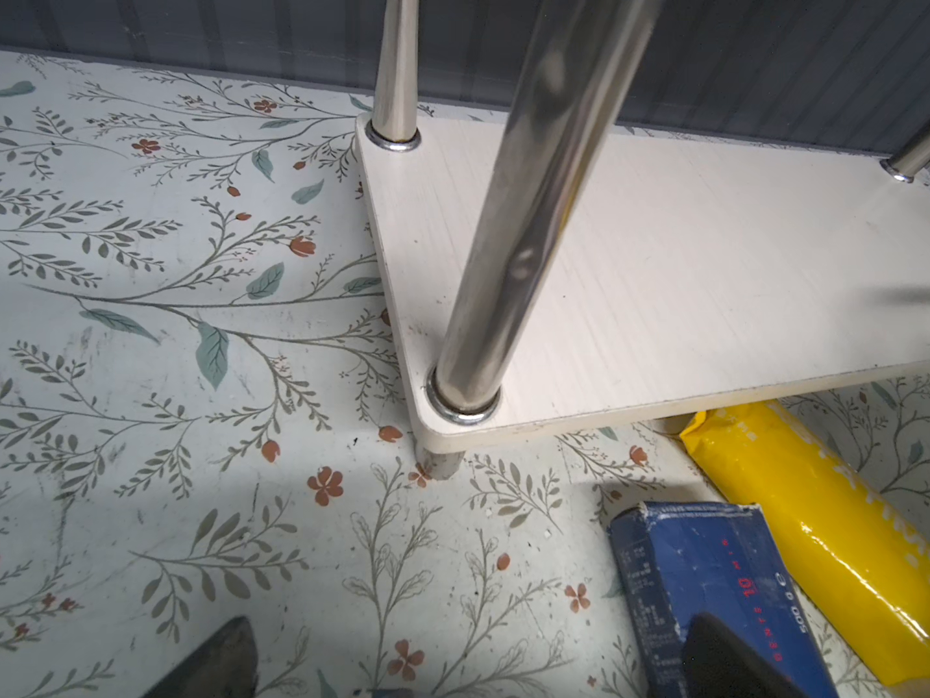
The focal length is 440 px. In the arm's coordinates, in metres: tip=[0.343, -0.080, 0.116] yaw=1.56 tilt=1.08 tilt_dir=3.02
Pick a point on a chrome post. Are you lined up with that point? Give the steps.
Chrome post: at (588, 41)
Where the gripper would land if lowered straight down: (415, 676)
Error right in the image ≈ 0.006 m
Error up in the image ≈ 0.077 m
Image right, in the arm's axes = (cos(yaw), sin(yaw)) = (cos(1.56), sin(1.56)) = (0.011, 1.000)
Image up, in the arm's axes = (-sin(yaw), cos(yaw)) = (-1.000, 0.011)
Move = error right × image right + error up × image up = 0.006 × (0.011, 1.000) + 0.077 × (-1.000, 0.011) = (-0.077, 0.007) m
Goal = tip + move = (0.343, -0.080) + (-0.077, 0.007) = (0.266, -0.073) m
Length of the move = √((-0.077)² + 0.007²) = 0.077 m
Lined up (within 0.02 m)? 0.077 ≥ 0.02, so no
